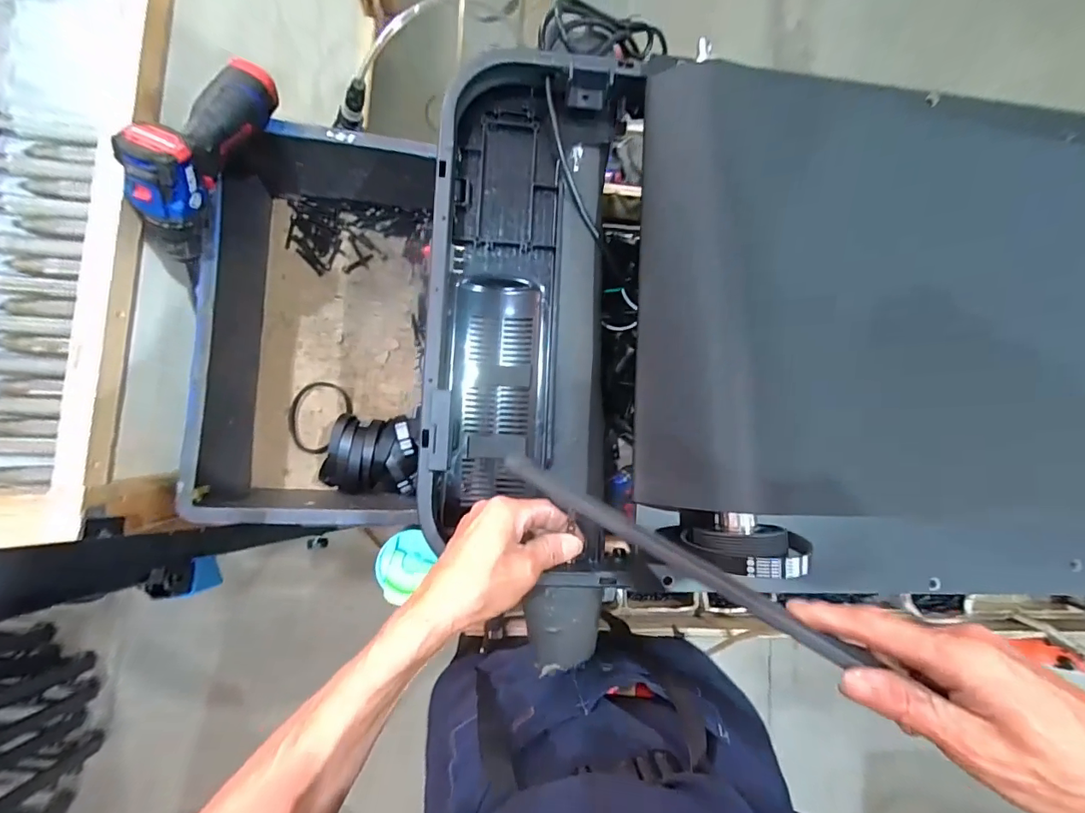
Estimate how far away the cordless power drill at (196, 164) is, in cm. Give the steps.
Edge pixels: (242, 58), (193, 300)
Real size ≈ 28.3 cm
Size in pixels = √((242 − 193)² + (300 − 58)²) = 247 px
Focal length ≈ 480 px
Depth = focal length × real size ÷ size in pixels = 480 × 28.3 ÷ 247 = 55.0 cm
